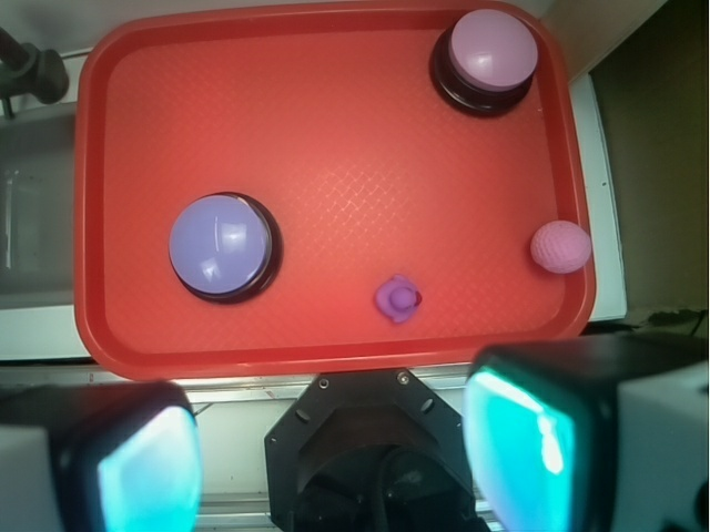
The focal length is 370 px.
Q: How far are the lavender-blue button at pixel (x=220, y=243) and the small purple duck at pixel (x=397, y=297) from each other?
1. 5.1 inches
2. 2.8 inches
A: 1. 5.1 inches
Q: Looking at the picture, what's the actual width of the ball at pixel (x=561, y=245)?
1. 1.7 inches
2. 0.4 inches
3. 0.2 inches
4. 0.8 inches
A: 1. 1.7 inches
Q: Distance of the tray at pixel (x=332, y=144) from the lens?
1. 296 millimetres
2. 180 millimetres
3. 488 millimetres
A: 1. 296 millimetres
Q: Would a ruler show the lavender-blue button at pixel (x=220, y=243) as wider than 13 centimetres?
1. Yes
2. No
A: 2. No
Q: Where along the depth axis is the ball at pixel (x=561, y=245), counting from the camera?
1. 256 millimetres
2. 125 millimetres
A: 1. 256 millimetres
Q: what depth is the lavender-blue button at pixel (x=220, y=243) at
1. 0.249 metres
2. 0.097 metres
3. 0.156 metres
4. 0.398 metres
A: 1. 0.249 metres
